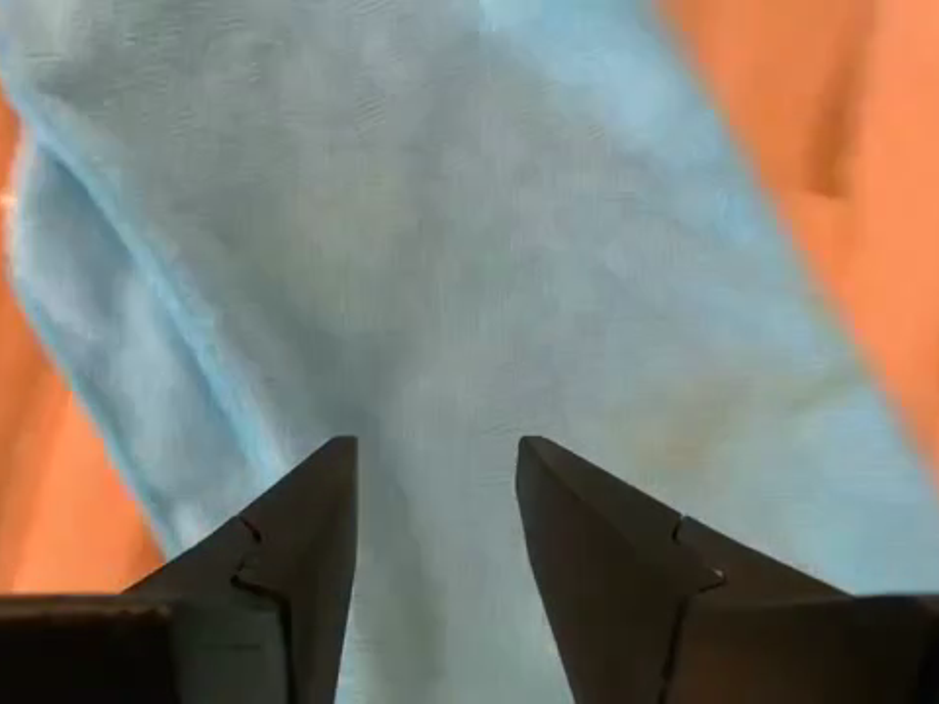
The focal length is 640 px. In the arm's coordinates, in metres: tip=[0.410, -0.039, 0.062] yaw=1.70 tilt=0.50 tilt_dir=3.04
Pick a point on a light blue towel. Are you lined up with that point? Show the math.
Light blue towel: at (396, 227)
Spot straight below the gripper: (394, 459)
Error right in the picture ≈ 0.001 m
Error up in the picture ≈ 0.068 m
Picture right, in the arm's axes = (cos(yaw), sin(yaw)) = (cos(1.70), sin(1.70)) = (-0.129, 0.992)
Picture up, in the arm's axes = (-sin(yaw), cos(yaw)) = (-0.992, -0.129)
Move = error right · picture right + error up · picture up = 0.001 · (-0.129, 0.992) + 0.068 · (-0.992, -0.129) = (-0.068, -0.008) m
Target = tip + move = (0.410, -0.039) + (-0.068, -0.008) = (0.342, -0.047) m
Length of the move = √((-0.068)² + (-0.008)²) = 0.068 m
Lined up (within 0.02 m)? 0.068 ≥ 0.02, so no
